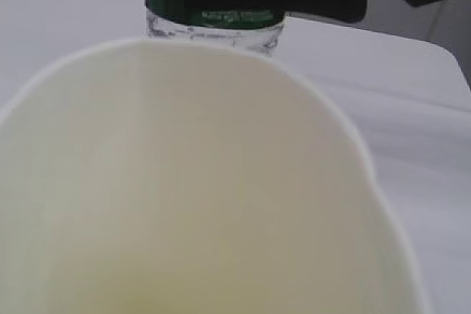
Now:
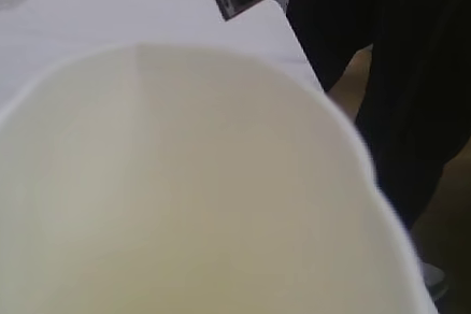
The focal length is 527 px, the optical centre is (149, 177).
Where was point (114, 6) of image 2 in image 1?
[294, 40]
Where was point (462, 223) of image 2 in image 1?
out of view
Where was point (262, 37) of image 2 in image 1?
[433, 81]
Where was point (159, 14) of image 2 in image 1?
[334, 51]
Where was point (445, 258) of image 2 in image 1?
out of view
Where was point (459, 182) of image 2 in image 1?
out of view
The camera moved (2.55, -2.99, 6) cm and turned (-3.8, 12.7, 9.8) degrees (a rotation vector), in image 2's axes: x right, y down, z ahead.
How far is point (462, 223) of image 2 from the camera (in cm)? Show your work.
In image 1: out of view, so can't triangulate
Estimated depth: about 128.2 cm
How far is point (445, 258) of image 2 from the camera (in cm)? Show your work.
In image 1: out of view, so can't triangulate
Estimated depth: about 118.8 cm
